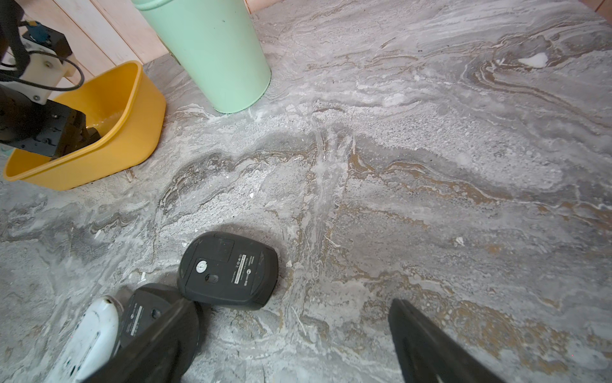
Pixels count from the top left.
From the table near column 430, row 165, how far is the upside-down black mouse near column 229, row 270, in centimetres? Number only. 21.0
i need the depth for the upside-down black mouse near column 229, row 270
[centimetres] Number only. 19.3
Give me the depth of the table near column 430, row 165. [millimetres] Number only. 205
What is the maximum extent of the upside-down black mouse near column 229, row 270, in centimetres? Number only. 9.6
